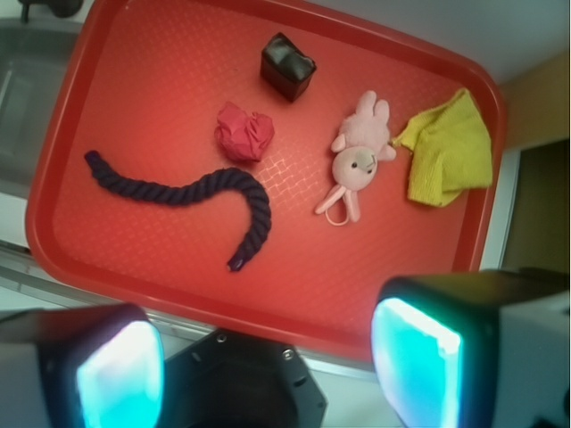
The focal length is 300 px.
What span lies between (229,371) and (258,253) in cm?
9.9

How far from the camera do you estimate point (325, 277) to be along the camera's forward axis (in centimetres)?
26.5

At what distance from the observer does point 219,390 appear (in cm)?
21.0

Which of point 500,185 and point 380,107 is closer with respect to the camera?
point 380,107

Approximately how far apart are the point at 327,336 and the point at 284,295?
0.053m

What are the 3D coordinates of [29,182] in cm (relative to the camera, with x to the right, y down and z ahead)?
(-21.8, -3.3, 25.1)

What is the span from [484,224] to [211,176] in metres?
0.251

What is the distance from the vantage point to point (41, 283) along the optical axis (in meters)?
0.248

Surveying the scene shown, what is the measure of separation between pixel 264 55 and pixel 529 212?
11.24 inches

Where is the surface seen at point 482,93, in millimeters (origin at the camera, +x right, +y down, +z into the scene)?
(208, -123, 272)

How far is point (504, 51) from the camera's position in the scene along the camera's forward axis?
9.45 inches

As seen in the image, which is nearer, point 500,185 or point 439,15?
point 439,15

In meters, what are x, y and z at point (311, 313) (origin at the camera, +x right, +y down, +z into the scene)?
(0.037, 0.086, 0.264)

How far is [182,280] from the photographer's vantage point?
0.256 m

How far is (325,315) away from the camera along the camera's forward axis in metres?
0.265

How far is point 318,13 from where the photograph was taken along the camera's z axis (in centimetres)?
25.7

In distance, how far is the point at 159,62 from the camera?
25.7cm

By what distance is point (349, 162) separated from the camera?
23.6 cm

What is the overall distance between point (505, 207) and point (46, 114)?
1.485 feet

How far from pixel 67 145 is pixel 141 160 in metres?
0.066
